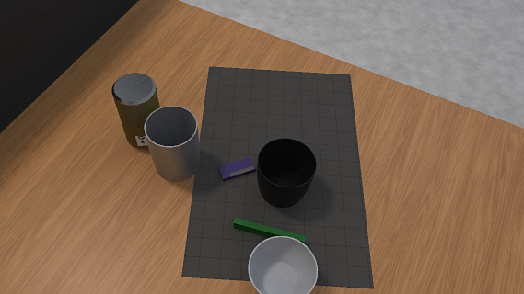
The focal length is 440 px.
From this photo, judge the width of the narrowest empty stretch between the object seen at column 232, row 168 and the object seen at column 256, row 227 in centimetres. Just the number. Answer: 7.6
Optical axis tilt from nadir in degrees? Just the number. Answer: 35
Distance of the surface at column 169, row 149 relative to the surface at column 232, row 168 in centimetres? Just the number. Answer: 12.9
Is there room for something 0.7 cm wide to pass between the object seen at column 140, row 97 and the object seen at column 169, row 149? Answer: Yes
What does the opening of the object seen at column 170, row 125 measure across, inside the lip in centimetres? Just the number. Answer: 7.5
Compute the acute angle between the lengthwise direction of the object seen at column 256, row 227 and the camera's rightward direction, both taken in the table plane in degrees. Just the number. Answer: 14
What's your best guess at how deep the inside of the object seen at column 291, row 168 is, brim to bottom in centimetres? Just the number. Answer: 7.1
